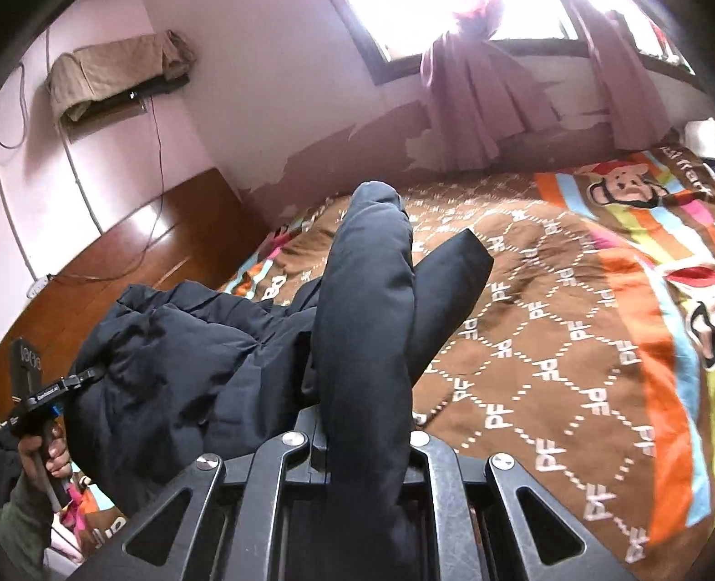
Q1. i need the depth for the spot at x=184, y=269
Measure in mm. No need to be exact.
A1. 960 mm.

Q2. i need the depth for the spot at x=148, y=292
Measure in mm. No need to be exact.
A2. 242 mm.

Q3. i need the depth for the spot at x=212, y=330
Measure in mm. No need to be exact.
A3. 188 mm.

Q4. i need the depth for the spot at x=546, y=117
Measure in mm. No need to be exact.
A4. 656 mm.

Q5. i need the depth for the spot at x=185, y=153
Measure in mm. No need to be exact.
A5. 1053 mm.

Q6. i need the depth for the spot at x=124, y=361
Measure in mm. No need to be exact.
A6. 159 mm.

Q7. How far does the spot at x=394, y=344 lie from the point of view of this shot, in mm? No need to be exact.
A7. 88 mm.

Q8. How far would I have to move to get from the spot at x=212, y=330 to the spot at x=184, y=269 in a straight line, in mm? No need to be exact.
A8. 973 mm.

